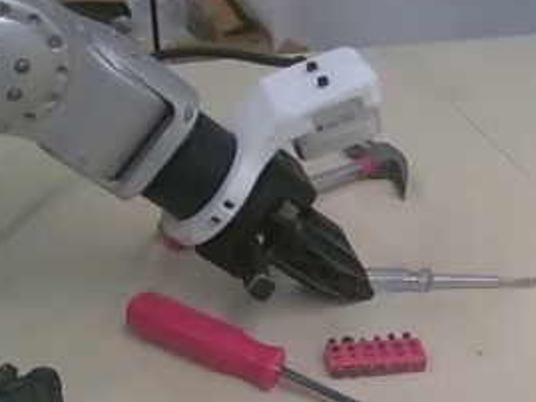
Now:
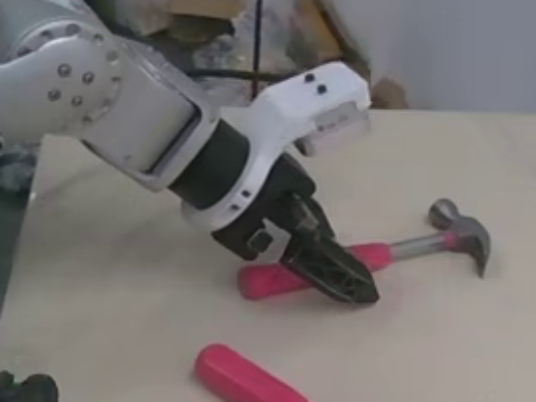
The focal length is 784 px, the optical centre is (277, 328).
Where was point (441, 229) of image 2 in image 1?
[356, 158]
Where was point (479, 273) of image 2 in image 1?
[400, 195]
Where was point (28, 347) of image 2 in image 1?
out of view
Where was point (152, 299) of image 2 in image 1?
[74, 259]
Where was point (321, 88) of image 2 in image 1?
moved
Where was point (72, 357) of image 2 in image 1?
out of view
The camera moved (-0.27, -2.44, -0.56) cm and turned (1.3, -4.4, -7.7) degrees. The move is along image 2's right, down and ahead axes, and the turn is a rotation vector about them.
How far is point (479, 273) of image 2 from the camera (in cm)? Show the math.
Match in image 1: (400, 195)
Lens distortion: small
With the camera's turn undone = (400, 195) rotated by (-1.3, 4.4, 7.7) degrees = (478, 233)
Parallax in y = 233 − 273 = -40 px
Pixels from centre = 233 − 328 = -95 px
Depth = (focal length × move down − pixels from centre × move ahead) / parallax = (784 × (-2.44) − (-95) × (-0.56)) / (-40) = (-1912.96 − 53.2) / (-40) = -1966.16 / (-40) = 49.2 cm
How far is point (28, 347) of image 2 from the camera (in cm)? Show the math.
Match in image 1: out of view, so can't triangulate
Depth ≈ 41.5 cm
